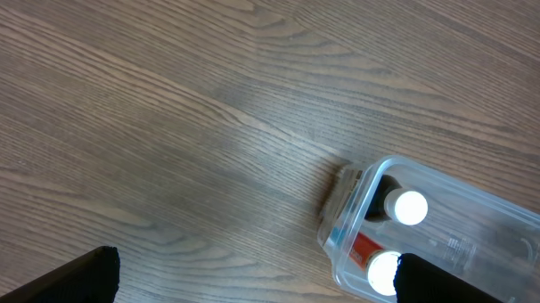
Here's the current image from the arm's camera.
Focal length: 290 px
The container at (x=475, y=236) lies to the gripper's right.
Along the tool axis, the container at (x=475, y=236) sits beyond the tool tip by 22.5 cm.
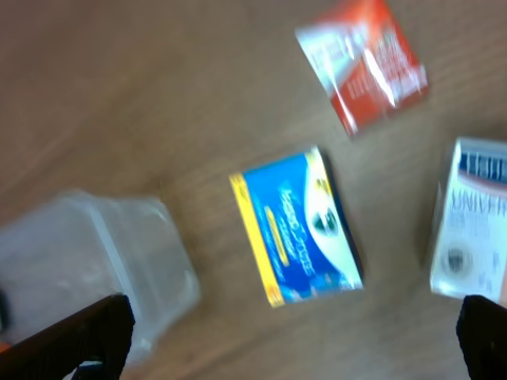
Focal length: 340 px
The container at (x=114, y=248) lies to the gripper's left.
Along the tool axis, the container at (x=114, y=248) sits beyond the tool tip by 13.5 cm.
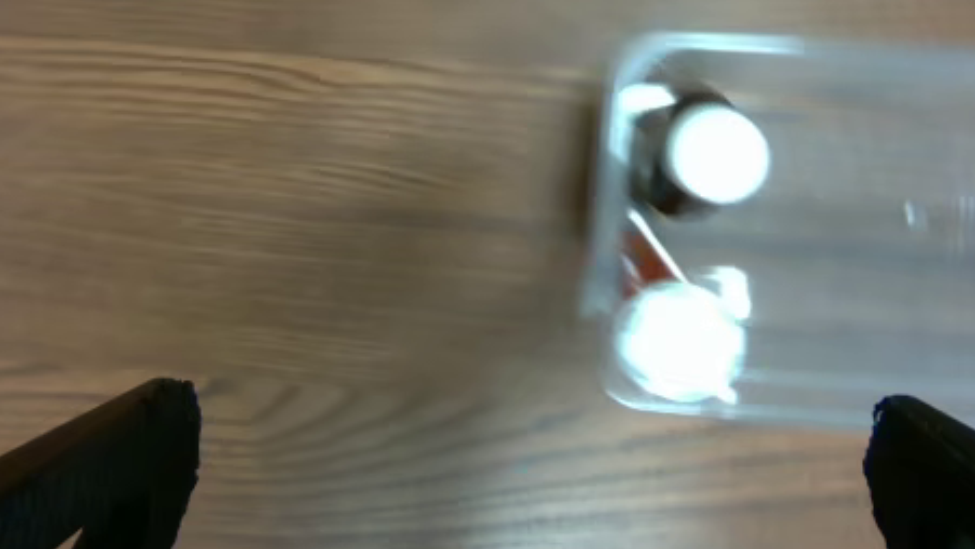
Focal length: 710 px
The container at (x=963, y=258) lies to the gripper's right.
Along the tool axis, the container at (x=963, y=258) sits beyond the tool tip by 21.4 cm.
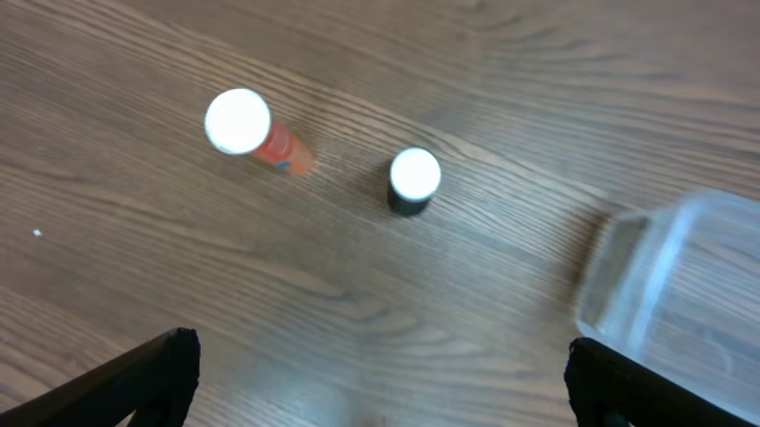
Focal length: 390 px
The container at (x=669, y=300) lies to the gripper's right.
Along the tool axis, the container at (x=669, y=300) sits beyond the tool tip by 19.1 cm.
